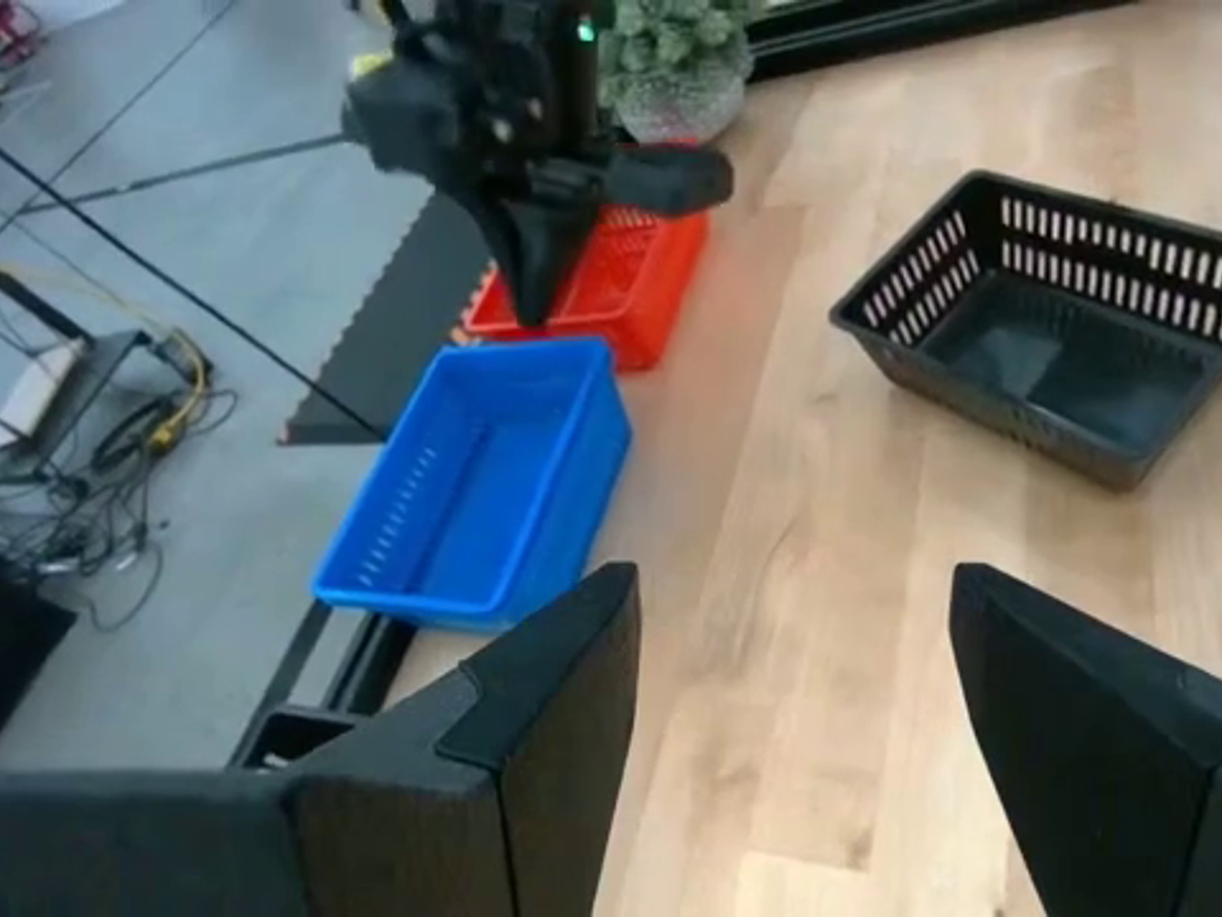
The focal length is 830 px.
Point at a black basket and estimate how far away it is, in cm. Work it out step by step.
Location: (1057, 309)
Edge pixels: (911, 229), (1221, 378)
Size in the image = √((1221 − 911)² + (378 − 229)²) = 344 px
Real size ≈ 15.5 cm
Distance = focal length × real size / size in the image = 830 × 15.5 / 344 = 37.4 cm
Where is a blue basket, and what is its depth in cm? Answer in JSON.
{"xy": [474, 518], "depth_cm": 45.9}
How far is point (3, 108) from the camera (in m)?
4.714
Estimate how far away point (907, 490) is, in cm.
37.7
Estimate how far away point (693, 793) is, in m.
0.332
